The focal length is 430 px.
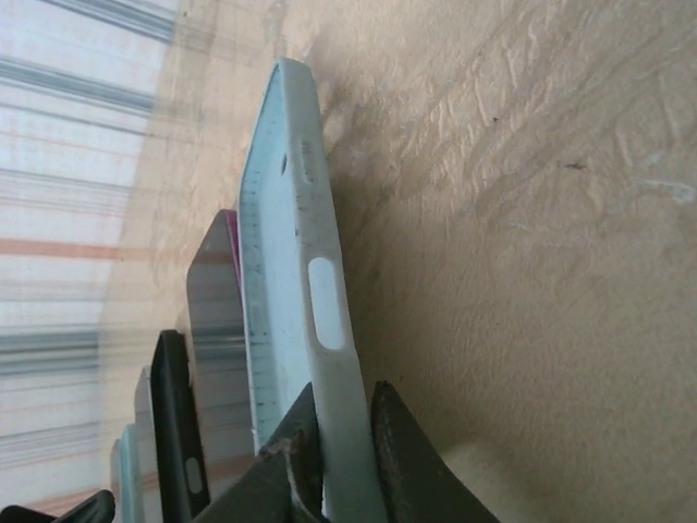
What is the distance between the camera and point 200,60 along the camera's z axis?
0.285 metres

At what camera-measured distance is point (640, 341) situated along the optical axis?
2.65 inches

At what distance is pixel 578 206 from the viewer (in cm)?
7.6

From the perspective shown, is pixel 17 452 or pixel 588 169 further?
pixel 17 452

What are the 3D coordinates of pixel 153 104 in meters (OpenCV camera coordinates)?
(-0.190, -0.153, 0.420)

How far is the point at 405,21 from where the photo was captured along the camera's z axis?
117 millimetres

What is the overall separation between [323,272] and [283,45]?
0.129 m

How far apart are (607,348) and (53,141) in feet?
1.679

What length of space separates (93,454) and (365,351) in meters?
0.792

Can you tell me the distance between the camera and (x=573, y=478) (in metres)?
0.075

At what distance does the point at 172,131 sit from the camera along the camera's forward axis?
344mm

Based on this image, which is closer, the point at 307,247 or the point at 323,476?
the point at 323,476

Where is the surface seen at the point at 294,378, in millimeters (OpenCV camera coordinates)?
(-17, 39, 140)

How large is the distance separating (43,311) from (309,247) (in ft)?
2.492

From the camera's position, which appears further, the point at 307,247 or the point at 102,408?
the point at 102,408

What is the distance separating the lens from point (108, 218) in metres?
0.544

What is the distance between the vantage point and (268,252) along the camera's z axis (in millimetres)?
167
